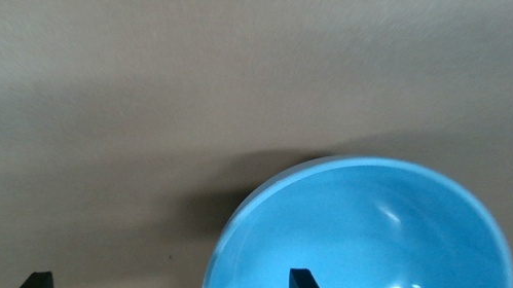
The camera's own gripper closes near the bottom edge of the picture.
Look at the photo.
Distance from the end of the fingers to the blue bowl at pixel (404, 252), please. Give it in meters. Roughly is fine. 0.13 metres
